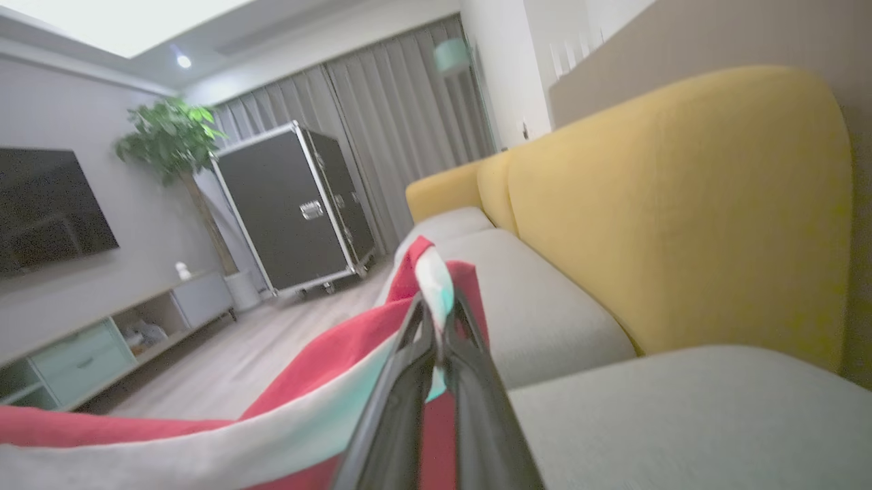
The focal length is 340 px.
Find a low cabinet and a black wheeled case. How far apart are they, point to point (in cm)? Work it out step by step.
Low cabinet: pixel (88, 341), depth ≈ 172.6 cm
Black wheeled case: pixel (292, 203), depth ≈ 249.9 cm
Difference across the image ≈ 118.6 cm
Depth difference = 249.9 - 172.6 = 77.3 cm
Distance = √(difference across the image² + depth difference²) = √(118.6² + 77.3²) = 141.6 cm
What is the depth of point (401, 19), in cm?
308.9
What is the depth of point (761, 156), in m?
0.420
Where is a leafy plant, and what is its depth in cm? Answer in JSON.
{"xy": [171, 136], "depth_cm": 270.2}
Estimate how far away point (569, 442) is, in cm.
32.0
